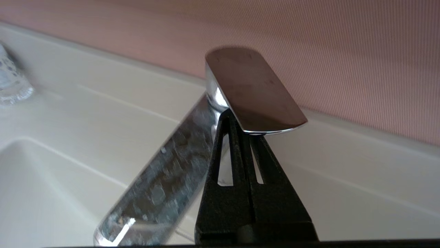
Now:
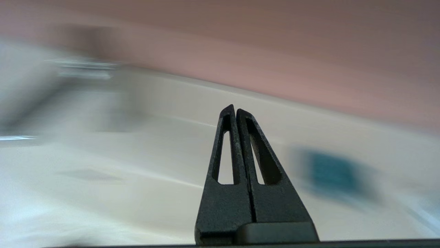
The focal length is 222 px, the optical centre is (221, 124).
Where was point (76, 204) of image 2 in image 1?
out of view
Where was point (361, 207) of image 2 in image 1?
out of view
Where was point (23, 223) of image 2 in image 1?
out of view
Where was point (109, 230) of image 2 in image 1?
out of view
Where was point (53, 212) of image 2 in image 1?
out of view
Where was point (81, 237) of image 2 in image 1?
out of view
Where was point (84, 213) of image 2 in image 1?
out of view
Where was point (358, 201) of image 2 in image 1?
out of view
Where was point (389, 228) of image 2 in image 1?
out of view
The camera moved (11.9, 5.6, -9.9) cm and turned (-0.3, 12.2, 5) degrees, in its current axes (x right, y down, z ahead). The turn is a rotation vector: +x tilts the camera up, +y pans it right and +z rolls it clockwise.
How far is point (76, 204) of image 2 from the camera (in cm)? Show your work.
Same point in image 1: out of view, so can't triangulate
Estimated depth ≈ 34.5 cm
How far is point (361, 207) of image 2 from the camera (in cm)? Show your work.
Same point in image 1: out of view, so can't triangulate
Estimated depth ≈ 37.0 cm
